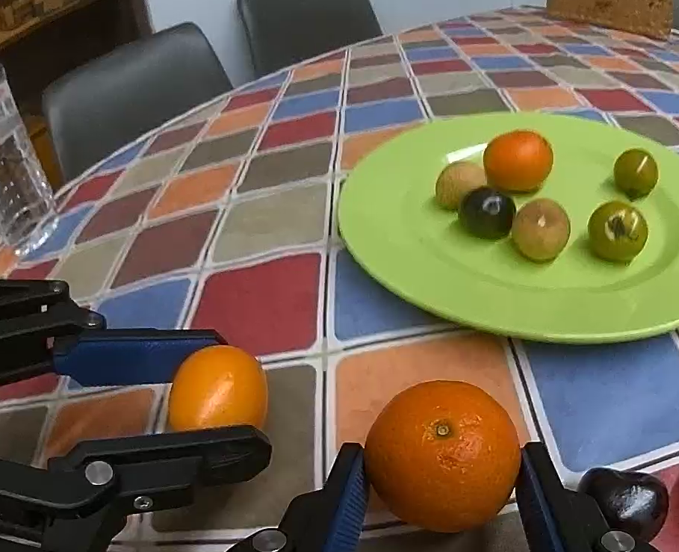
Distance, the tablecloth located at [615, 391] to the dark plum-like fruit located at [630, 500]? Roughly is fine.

6 cm

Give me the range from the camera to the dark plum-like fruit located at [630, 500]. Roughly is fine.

10 cm

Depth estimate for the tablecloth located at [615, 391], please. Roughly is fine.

15 cm

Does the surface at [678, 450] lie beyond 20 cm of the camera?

no

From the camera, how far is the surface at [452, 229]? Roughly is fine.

24 cm

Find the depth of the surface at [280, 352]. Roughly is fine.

20 cm

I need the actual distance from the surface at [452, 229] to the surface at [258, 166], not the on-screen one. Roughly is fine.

19 cm

